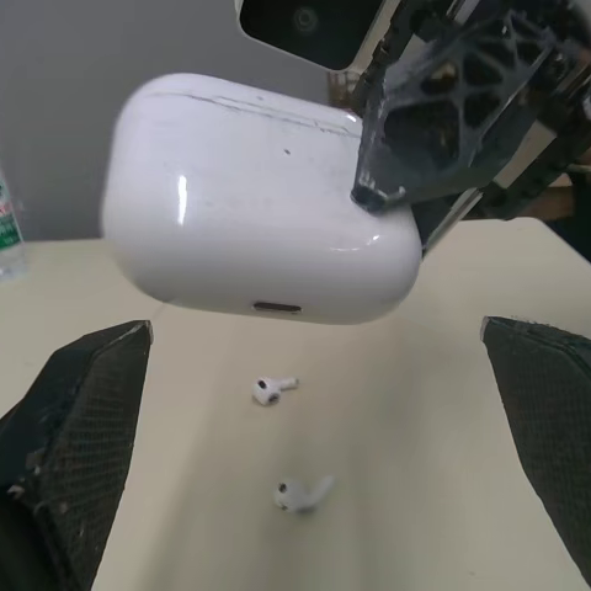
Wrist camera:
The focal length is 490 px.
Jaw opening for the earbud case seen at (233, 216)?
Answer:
58 millimeters
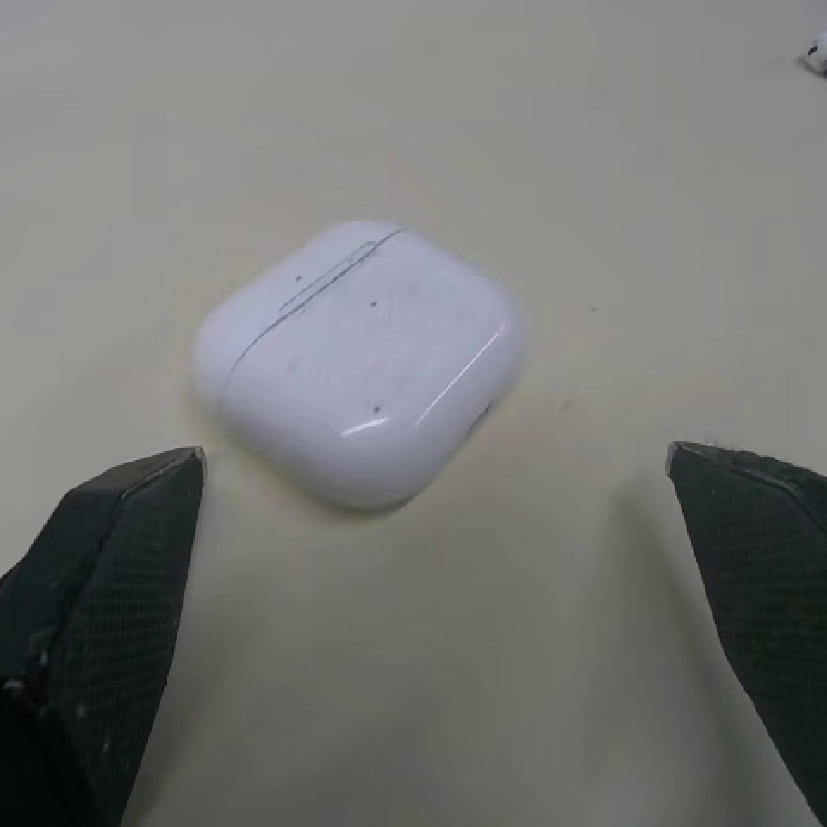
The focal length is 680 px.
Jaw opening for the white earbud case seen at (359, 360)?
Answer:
45 millimeters
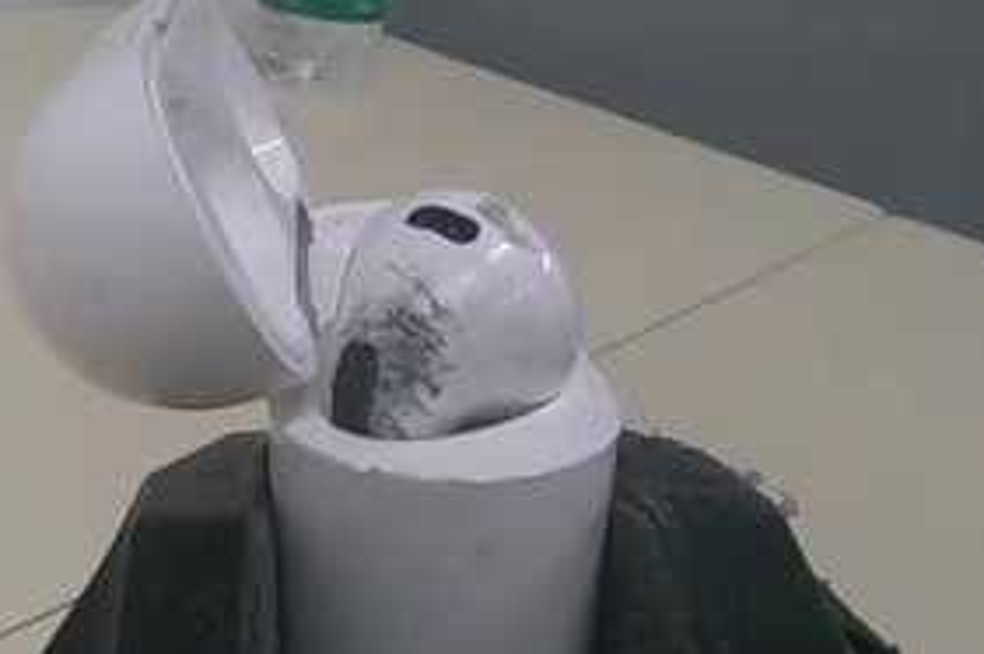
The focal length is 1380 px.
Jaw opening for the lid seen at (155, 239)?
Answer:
17 millimeters
